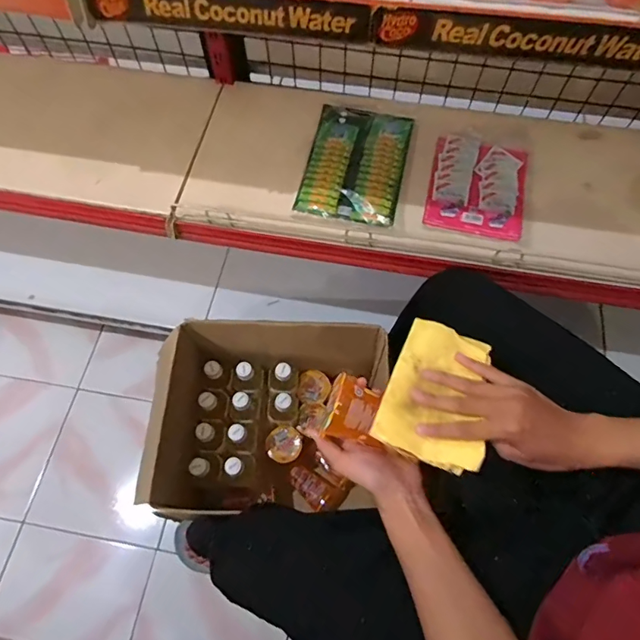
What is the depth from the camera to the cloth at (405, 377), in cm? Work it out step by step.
Edges: (470, 338), (422, 462)
Actual size parallel to the image plane ~ 13.6 cm
Size in the image = sqrt((470 - 422)**2 + (462 - 338)**2) = 133 px
Focal length ~ 450 px
Depth = focal length * actual size / size in the image = 450 * 13.6 / 133 = 46.0 cm
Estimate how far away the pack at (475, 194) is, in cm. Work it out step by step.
Edges: (429, 180), (524, 197)
Actual size parallel to the image plane ~ 16.8 cm
Size in the image = sqrt((524 - 429)**2 + (197 - 180)**2) = 97 px
Depth = focal length * actual size / size in the image = 450 * 16.8 / 97 = 77.9 cm
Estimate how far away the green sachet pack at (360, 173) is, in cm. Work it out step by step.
Edges: (364, 110), (342, 218)
Actual size parallel to the image plane ~ 19.8 cm
Size in the image = sqrt((364 - 342)**2 + (218 - 110)**2) = 110 px
Depth = focal length * actual size / size in the image = 450 * 19.8 / 110 = 81.0 cm
